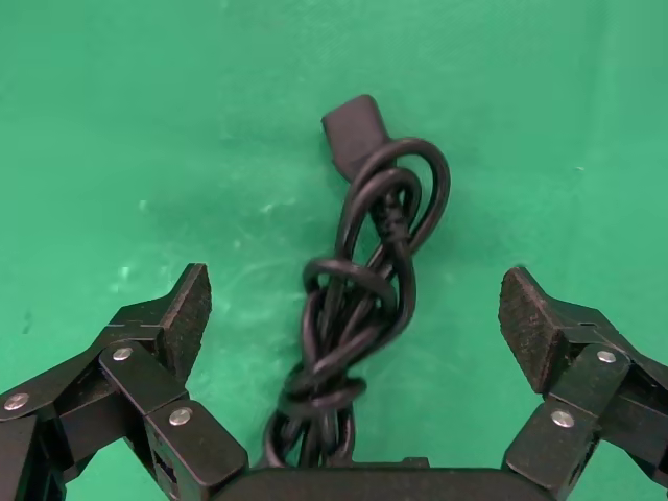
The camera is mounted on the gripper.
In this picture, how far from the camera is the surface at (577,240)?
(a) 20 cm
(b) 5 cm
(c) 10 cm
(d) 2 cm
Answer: a
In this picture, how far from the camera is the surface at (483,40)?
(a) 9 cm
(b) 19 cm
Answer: b
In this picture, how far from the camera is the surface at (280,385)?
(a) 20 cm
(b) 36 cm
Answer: a
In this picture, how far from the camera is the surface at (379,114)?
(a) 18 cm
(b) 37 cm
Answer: a
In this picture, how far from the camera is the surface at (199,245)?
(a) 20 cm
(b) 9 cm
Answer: a
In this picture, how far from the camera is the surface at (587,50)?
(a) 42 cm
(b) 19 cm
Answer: b
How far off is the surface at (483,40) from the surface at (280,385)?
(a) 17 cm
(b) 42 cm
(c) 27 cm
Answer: a
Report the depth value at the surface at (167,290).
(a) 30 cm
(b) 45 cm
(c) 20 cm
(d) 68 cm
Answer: c
